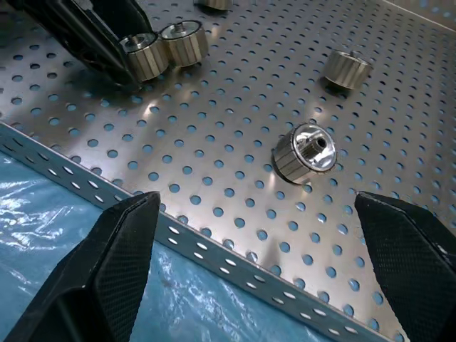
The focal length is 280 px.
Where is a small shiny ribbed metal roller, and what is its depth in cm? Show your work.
Position in the image: (306, 149)
Endpoints: (276, 166), (332, 139)
Apparent span = sqrt((332 - 276)**2 + (166 - 139)**2) = 62 px
Real span ~ 4.0 cm
Distance = focal length * real span / apparent span = 280 * 4.0 / 62 = 18.1 cm
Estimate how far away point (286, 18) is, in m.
0.29
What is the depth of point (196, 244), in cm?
15.3
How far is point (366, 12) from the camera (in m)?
0.34
